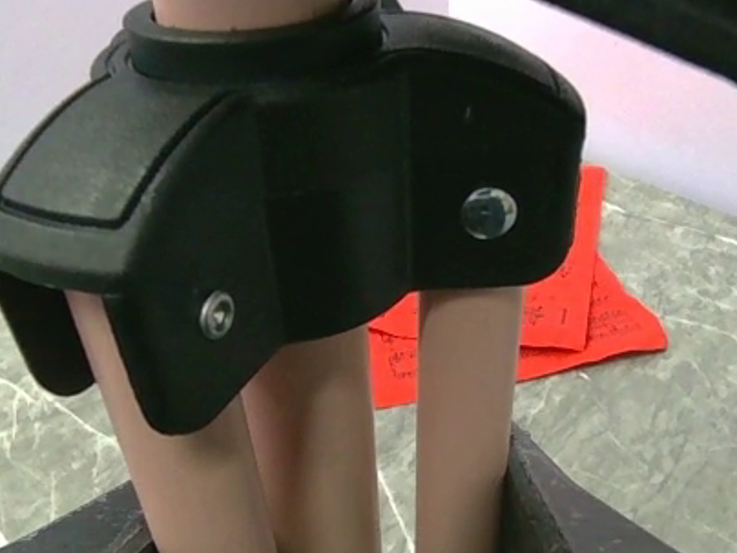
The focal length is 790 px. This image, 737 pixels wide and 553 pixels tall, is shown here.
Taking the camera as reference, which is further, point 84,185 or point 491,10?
point 491,10

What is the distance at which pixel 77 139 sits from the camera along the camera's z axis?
0.234ft

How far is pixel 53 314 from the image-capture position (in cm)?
7.2

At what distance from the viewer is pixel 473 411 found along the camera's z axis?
0.328 feet

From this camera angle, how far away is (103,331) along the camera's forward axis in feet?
0.22

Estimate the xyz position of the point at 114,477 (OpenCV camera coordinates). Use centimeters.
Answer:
(-15.2, 12.1, 47.1)

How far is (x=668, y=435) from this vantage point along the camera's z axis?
1.525 feet

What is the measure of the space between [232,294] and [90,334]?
0.50 inches

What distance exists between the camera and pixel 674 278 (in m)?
0.60

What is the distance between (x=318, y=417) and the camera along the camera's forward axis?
90 mm

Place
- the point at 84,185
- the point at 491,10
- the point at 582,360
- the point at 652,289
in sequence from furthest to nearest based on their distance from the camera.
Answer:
the point at 491,10 → the point at 652,289 → the point at 582,360 → the point at 84,185

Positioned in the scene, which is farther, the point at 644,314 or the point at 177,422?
the point at 644,314

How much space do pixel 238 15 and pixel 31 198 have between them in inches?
0.94

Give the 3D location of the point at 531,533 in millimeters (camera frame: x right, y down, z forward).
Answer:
(19, 30, 90)

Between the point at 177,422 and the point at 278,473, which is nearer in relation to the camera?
the point at 177,422

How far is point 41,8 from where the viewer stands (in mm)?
627

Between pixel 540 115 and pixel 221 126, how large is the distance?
0.110ft

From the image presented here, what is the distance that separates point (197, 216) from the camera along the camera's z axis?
6.8 centimetres

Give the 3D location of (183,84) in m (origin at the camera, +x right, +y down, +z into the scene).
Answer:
(-0.016, -0.017, 0.073)

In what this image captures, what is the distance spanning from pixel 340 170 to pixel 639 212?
66.2 cm

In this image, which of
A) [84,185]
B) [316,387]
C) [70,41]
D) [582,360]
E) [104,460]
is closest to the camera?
[84,185]
